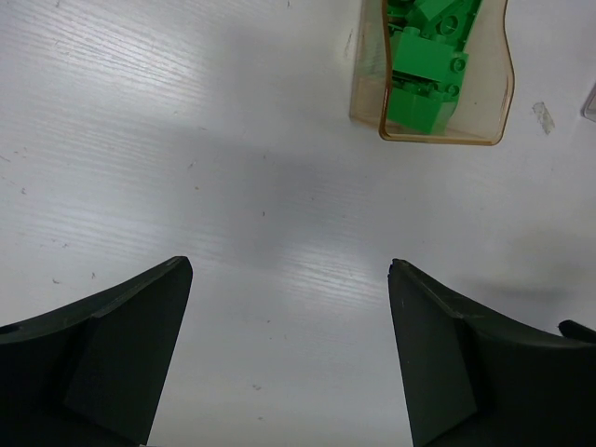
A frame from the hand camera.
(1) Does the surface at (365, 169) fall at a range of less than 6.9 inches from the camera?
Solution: no
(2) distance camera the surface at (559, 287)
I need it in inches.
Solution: 14.4 inches, roughly.
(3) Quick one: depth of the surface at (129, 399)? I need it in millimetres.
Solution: Its depth is about 101 millimetres.
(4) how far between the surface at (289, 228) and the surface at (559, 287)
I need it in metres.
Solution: The distance is about 0.290 metres.
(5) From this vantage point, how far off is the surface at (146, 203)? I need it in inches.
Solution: It's 10.1 inches away.
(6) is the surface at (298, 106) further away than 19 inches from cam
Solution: no
